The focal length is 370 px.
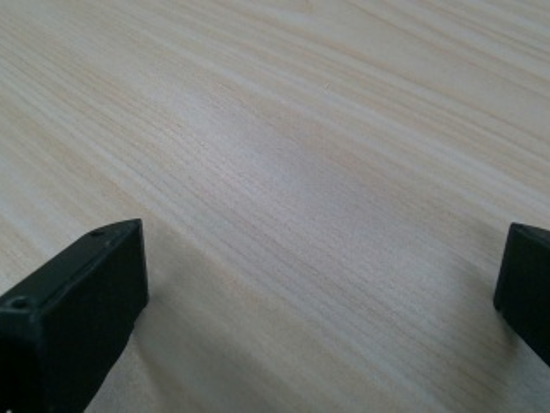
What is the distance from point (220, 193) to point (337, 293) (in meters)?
0.05

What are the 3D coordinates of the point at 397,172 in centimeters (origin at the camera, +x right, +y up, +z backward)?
(3.9, 1.1, -11.7)

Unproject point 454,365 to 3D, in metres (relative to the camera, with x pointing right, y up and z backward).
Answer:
(0.045, -0.040, -0.092)

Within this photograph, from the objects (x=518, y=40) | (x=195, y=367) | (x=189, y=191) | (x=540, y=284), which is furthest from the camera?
(x=518, y=40)

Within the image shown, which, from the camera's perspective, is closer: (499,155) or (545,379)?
(545,379)

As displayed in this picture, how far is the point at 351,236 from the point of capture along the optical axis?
10.8cm

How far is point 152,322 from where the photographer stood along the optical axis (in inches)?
3.92

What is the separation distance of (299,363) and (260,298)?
0.02m

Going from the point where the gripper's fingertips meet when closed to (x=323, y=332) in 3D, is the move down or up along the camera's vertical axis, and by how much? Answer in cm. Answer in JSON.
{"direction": "down", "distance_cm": 2.6}

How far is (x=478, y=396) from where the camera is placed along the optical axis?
0.09 meters

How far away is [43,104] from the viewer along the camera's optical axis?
13.4 cm

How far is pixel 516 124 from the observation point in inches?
4.90

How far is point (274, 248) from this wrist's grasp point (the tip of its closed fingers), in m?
0.01

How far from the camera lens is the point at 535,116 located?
0.413 ft

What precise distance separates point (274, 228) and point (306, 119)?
4.2 centimetres

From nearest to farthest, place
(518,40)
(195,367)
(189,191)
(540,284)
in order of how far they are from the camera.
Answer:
(540,284), (195,367), (189,191), (518,40)

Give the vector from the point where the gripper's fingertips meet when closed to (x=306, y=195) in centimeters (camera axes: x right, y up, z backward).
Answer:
(-0.1, 1.0, -0.3)

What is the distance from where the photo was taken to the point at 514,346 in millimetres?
94

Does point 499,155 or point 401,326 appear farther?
point 499,155

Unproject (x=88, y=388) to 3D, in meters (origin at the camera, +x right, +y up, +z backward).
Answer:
(-0.031, -0.030, -0.063)

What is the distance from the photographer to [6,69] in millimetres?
142

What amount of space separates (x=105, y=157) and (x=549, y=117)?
0.15 metres

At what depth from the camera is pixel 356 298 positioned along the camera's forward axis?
10.0 centimetres

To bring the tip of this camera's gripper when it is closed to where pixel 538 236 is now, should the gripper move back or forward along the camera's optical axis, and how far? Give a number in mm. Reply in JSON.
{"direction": "back", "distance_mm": 38}

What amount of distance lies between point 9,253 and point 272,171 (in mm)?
80

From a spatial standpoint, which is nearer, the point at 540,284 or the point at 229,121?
the point at 540,284

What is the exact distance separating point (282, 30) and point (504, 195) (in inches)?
3.97
